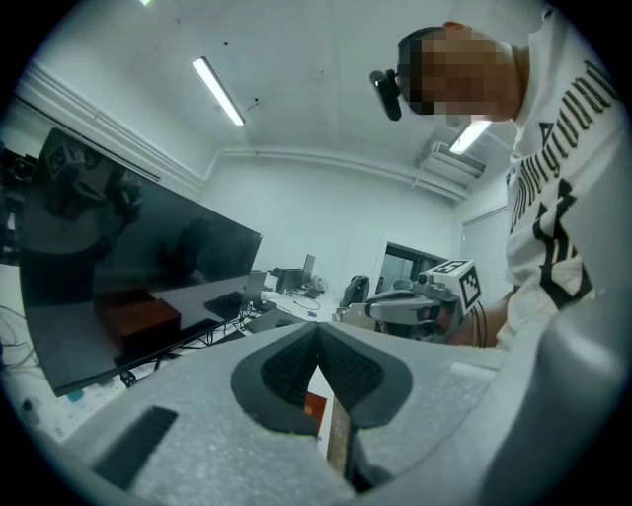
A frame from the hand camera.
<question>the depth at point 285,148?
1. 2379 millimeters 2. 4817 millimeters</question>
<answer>1</answer>
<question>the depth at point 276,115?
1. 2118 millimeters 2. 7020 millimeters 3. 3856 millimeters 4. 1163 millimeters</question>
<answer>1</answer>
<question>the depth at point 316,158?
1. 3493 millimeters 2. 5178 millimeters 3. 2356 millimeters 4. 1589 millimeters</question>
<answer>3</answer>
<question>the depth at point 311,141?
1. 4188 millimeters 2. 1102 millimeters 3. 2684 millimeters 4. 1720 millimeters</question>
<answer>3</answer>
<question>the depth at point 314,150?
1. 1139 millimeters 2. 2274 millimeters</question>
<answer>2</answer>
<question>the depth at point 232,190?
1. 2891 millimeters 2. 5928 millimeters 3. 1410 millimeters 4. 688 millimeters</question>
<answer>1</answer>
